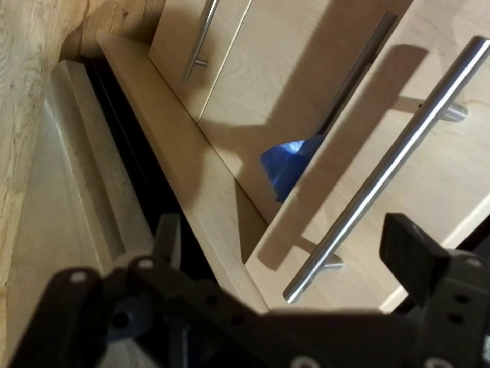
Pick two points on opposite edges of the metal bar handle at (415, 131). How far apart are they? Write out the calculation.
Real size ≈ 20.1 cm
Edge pixels: (288, 300), (486, 38)
Apparent size = √((486 - 288)² + (300 - 38)²) = 328 px
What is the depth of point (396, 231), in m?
0.146
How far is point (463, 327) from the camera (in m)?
0.081
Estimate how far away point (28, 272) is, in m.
0.902
